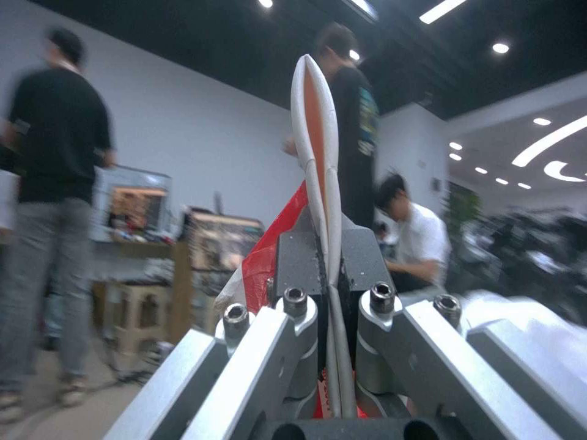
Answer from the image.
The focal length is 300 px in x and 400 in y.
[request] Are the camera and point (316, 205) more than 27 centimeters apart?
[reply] Nope
